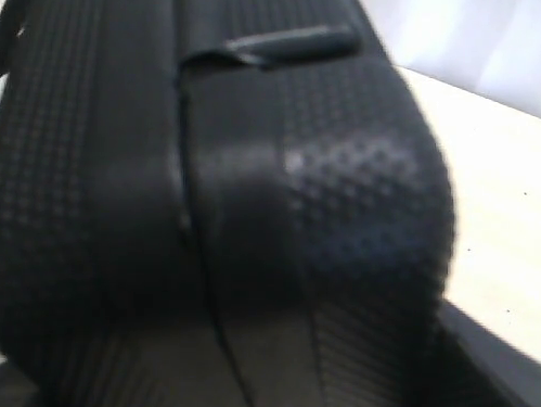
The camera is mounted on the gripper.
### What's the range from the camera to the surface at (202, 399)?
~68 millimetres

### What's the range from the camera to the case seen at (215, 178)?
~53 millimetres

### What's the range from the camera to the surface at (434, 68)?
~501 millimetres

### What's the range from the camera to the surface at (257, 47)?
~61 millimetres

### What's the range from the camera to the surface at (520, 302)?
~319 millimetres

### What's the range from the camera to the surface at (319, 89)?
~59 millimetres

